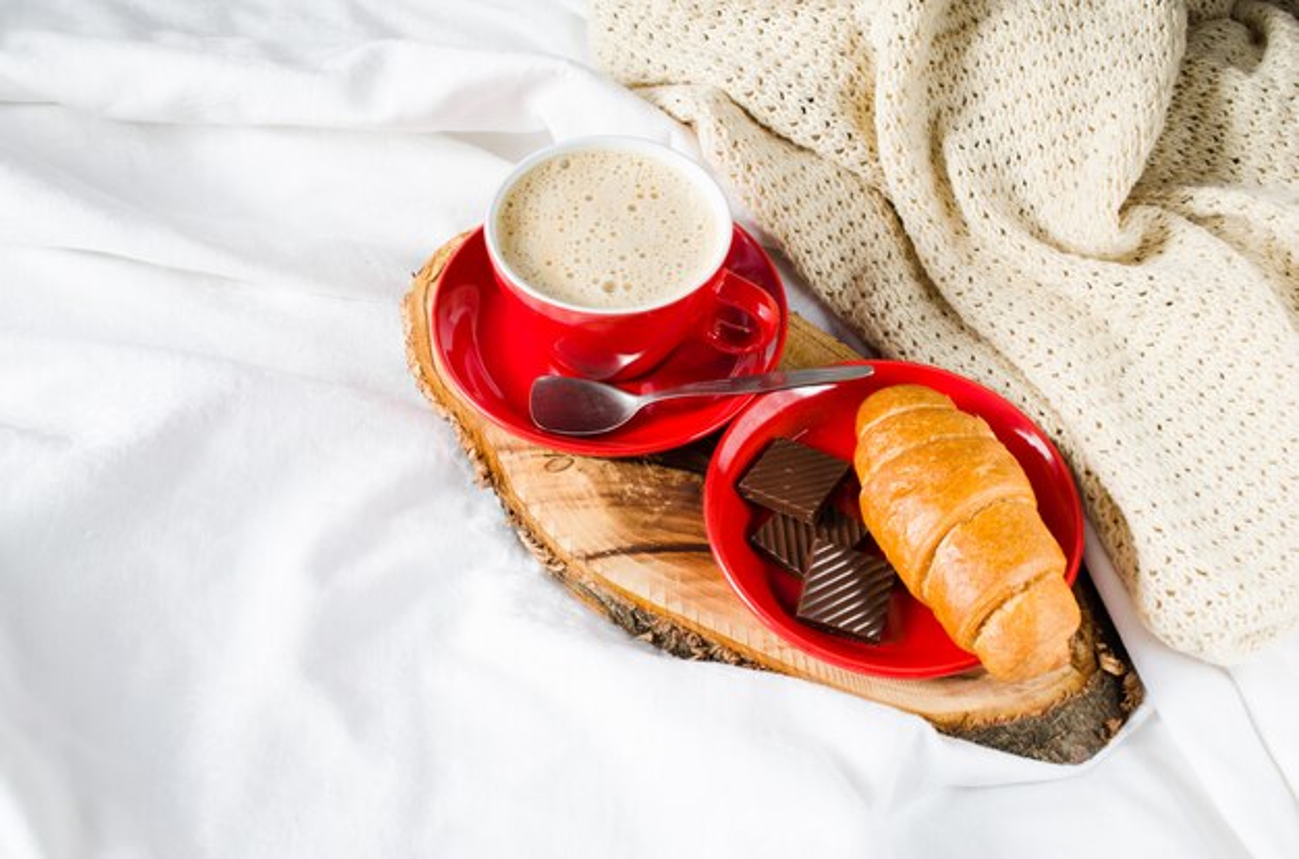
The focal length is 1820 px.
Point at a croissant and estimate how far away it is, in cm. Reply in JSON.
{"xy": [963, 530], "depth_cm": 69.3}
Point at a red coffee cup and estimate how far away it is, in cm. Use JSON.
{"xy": [650, 322], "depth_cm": 71.3}
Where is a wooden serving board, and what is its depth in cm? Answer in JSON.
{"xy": [696, 604], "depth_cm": 71.6}
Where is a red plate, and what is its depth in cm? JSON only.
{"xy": [837, 440], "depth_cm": 77.5}
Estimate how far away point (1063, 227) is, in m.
0.79
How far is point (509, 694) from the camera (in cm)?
71.5
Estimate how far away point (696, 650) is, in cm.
71.9
